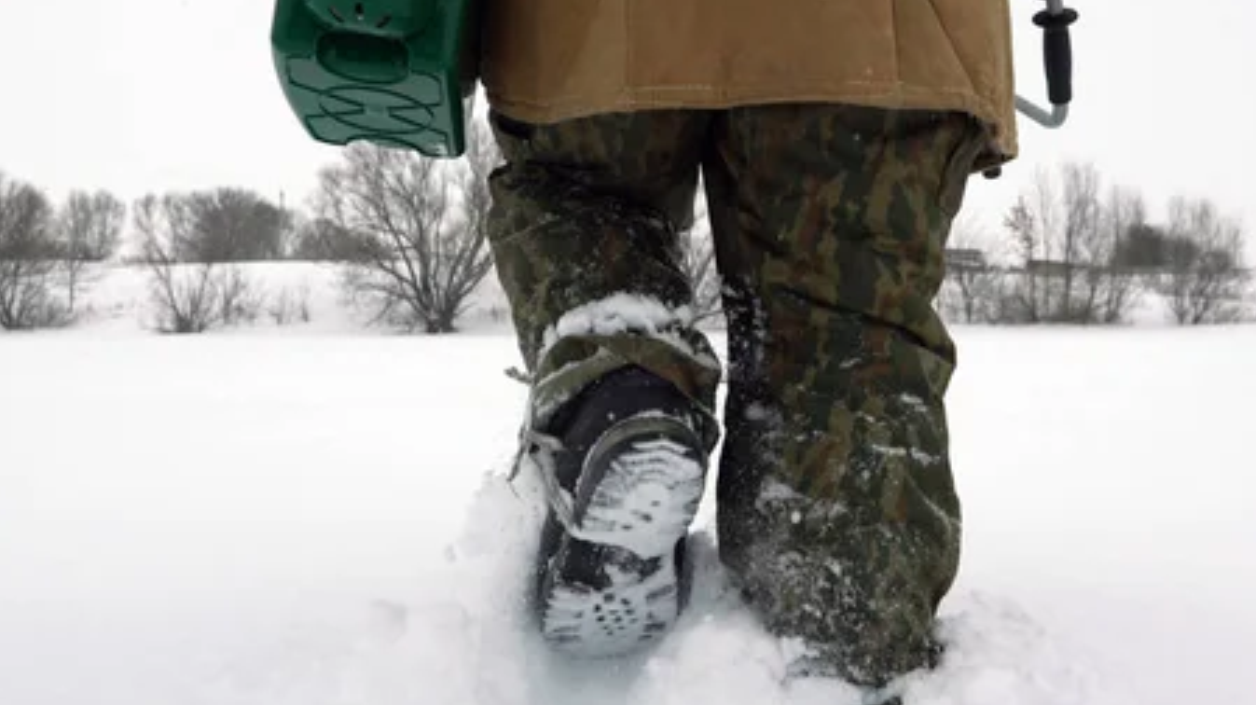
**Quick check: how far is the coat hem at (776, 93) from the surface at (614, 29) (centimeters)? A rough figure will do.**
18 centimetres

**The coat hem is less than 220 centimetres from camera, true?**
yes

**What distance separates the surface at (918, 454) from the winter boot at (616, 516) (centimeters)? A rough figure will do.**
33 centimetres

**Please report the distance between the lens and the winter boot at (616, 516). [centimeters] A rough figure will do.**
99 centimetres

